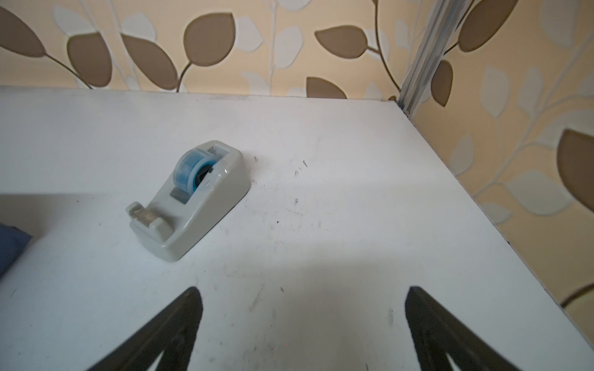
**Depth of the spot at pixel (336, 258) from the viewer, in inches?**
I'd estimate 8.1 inches.

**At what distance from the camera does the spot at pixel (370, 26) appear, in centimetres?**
The spot at pixel (370, 26) sits about 40.4 centimetres away.

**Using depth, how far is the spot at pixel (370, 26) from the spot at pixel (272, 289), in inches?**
It's about 18.1 inches.

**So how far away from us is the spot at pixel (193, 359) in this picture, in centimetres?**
I'd estimate 14.5 centimetres.

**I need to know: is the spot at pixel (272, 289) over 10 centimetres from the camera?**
yes

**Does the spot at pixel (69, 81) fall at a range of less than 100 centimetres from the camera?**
yes

